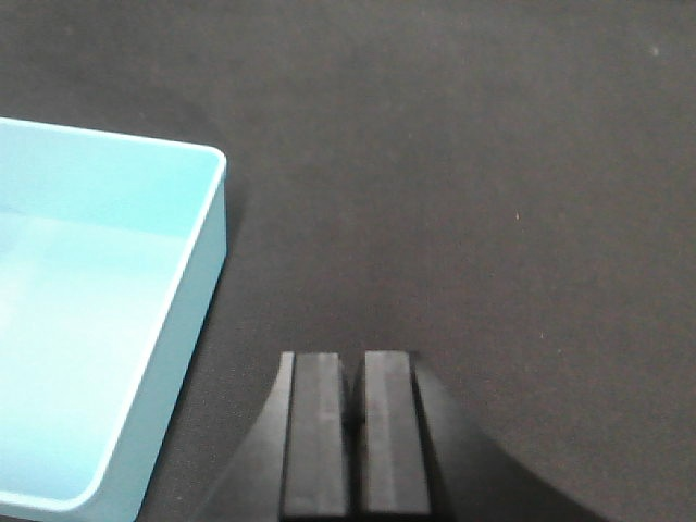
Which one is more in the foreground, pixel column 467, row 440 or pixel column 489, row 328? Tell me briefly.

That would be pixel column 467, row 440.

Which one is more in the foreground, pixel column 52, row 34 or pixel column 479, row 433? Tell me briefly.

That would be pixel column 479, row 433.

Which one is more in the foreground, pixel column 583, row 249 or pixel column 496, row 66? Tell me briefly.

That would be pixel column 583, row 249.

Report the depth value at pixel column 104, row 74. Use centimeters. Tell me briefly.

58.3 cm.

